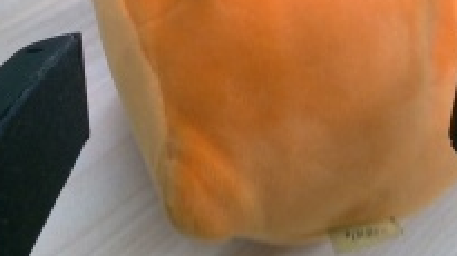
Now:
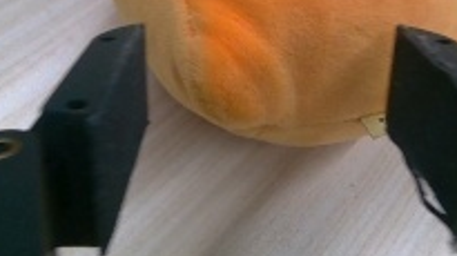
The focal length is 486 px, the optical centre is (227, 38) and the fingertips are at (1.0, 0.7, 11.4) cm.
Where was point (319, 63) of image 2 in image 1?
[284, 189]
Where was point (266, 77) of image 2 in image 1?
[233, 202]
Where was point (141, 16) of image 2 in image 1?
[134, 123]
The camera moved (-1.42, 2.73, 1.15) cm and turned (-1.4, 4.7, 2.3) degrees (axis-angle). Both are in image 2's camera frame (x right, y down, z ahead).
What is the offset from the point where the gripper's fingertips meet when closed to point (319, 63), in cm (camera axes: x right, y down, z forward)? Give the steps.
Same point in image 1: (284, 189)
Lens distortion: small
With the camera's turn undone = (284, 189) rotated by (1.4, -4.7, -2.3) degrees = (249, 174)
Parallax in y = 174 - 63 = 111 px
Pixels from centre = 174 - 38 = 136 px
Depth = (focal length × move down - pixels from centre × move ahead) / parallax = (486 × 2.73 - 136 × 1.15) / 111 = (1326.78 - 156.4) / 111 = 1170.38 / 111 = 10.5 cm
Right of the camera = (x - centre x) × depth / focal length = (319 - 227) × 10.5 / 486 = 2.0 cm
Down from the camera = (y - centre y) × depth / focal length = (63 - 38) × 10.5 / 486 = 0.5 cm
From the fingertips = (right, down, depth) - fingertips = (2.0, 0.5, 10.5) - (1.0, 0.7, 11.4) = (1.0, -0.2, -0.9) cm
Between the fingers? yes
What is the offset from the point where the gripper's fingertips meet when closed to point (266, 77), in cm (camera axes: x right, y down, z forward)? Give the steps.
Same point in image 1: (233, 202)
Lens distortion: small
With the camera's turn undone = (233, 202) rotated by (1.4, -4.7, -2.3) degrees = (200, 190)
Parallax in y = 190 - 77 = 113 px
Pixels from centre = 190 - 38 = 152 px
Depth = (focal length × move down - pixels from centre × move ahead) / parallax = (486 × 2.73 - 152 × 1.15) / 113 = (1326.78 - 174.8) / 113 = 1151.98 / 113 = 10.2 cm
Right of the camera = (x - centre x) × depth / focal length = (266 - 227) × 10.2 / 486 = 0.8 cm
Down from the camera = (y - centre y) × depth / focal length = (77 - 38) × 10.2 / 486 = 0.8 cm
From the fingertips = (right, down, depth) - fingertips = (0.8, 0.8, 10.2) - (1.0, 0.7, 11.4) = (-0.2, 0.1, -1.2) cm
Between the fingers? yes
